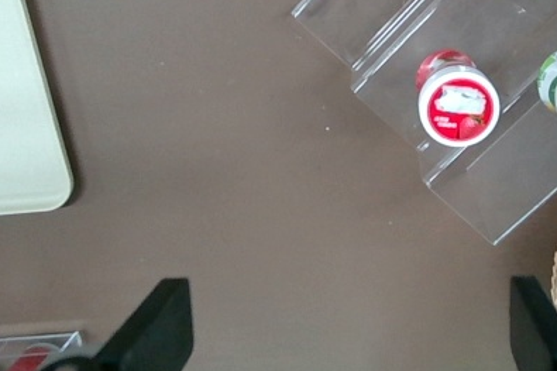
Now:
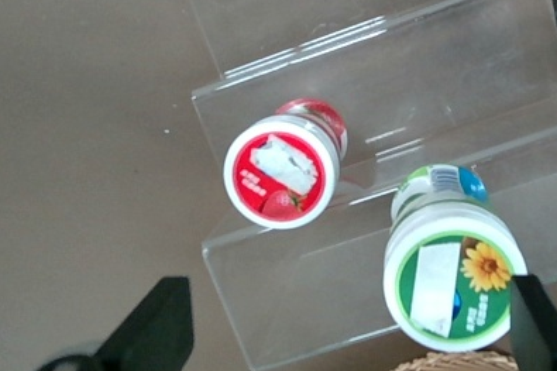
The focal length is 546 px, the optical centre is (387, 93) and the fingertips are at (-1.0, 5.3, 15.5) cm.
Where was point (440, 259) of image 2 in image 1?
out of view
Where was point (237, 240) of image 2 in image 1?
[447, 165]
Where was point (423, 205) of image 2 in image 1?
out of view
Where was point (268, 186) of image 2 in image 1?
[456, 119]
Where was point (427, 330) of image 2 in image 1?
out of view
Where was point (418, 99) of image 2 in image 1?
[511, 14]
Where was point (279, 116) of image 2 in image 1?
[437, 72]
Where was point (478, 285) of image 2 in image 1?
out of view
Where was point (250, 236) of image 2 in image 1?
[455, 158]
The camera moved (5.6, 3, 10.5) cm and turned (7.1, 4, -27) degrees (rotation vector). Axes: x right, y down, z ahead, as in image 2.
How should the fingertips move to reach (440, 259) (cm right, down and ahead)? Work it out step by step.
In image 1: out of view, so can't triangulate
Depth ≈ 20.1 cm
Right of the camera = (x - centre x) · depth / focal length = (440 - 387) · 20.1 / 546 = 2.0 cm
Down from the camera = (y - centre y) · depth / focal length = (259 - 93) · 20.1 / 546 = 6.1 cm
From the fingertips = (right, down, depth) - fingertips = (2.0, 6.1, 20.1) - (-1.0, 5.3, 15.5) = (3.0, 0.8, 4.6) cm
Would closing now pinch that exact spot? no
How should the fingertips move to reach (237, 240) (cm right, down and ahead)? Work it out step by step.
In image 1: (447, 165)
Lens distortion: small
Without the rotation = (447, 165) rotated by (-7.1, -4, 27) degrees = (355, 244)
Disparity in x = 355 - 237 = 118 px
Pixels from centre = 355 - 387 = -32 px
Depth = (focal length · move right - pixels from centre · move ahead) / disparity = (546 · 5.6 - (-32) · 10.5) / 118 = (3057.6 - (-336)) / 118 = 3393.6 / 118 = 28.8 cm
Right of the camera = (x - centre x) · depth / focal length = (237 - 387) · 28.8 / 546 = -7.9 cm
Down from the camera = (y - centre y) · depth / focal length = (240 - 93) · 28.8 / 546 = 7.8 cm
From the fingertips = (right, down, depth) - fingertips = (-7.9, 7.8, 28.8) - (-1.0, 5.3, 15.5) = (-6.9, 2.5, 13.3) cm
Would closing now pinch that exact spot? no
